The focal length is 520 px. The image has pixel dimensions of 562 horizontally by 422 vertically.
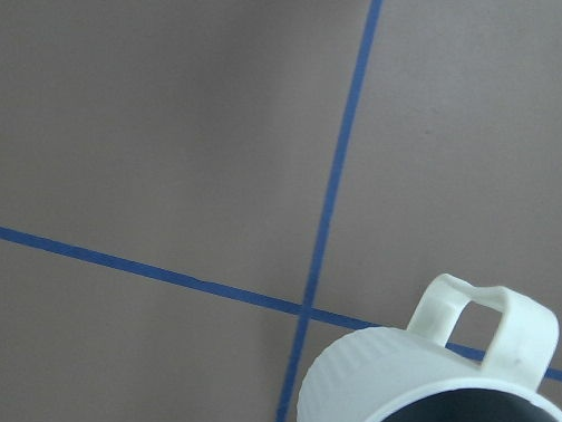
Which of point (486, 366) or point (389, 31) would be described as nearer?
point (486, 366)

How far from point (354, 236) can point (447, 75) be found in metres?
0.176

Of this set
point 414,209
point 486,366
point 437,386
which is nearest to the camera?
point 437,386

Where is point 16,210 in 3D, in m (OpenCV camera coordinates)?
(-0.224, 0.000, 0.441)

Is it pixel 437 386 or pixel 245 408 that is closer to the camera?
pixel 437 386

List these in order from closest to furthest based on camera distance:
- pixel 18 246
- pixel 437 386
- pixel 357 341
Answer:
pixel 437 386, pixel 357 341, pixel 18 246

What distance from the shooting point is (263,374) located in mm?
449

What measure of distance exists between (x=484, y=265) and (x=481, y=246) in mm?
18

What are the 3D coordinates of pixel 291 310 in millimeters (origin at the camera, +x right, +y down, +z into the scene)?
(9, 89, 457)

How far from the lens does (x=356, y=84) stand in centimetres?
48.0

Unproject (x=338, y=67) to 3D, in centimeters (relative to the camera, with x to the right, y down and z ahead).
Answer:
(5.3, -13.1, 48.1)

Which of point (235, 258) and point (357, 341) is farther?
point (235, 258)

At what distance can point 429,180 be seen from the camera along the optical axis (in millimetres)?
480

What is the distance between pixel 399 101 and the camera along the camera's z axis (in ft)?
1.588

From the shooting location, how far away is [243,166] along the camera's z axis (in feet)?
1.521

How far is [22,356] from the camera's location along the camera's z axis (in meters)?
0.430

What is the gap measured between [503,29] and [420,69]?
92 millimetres

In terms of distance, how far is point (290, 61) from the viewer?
47.7 cm

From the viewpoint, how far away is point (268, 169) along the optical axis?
466 millimetres

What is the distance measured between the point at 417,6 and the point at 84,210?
1.167 feet

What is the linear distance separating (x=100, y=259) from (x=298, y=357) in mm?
191

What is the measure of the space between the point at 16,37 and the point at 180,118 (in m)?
0.155

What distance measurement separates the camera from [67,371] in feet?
1.419
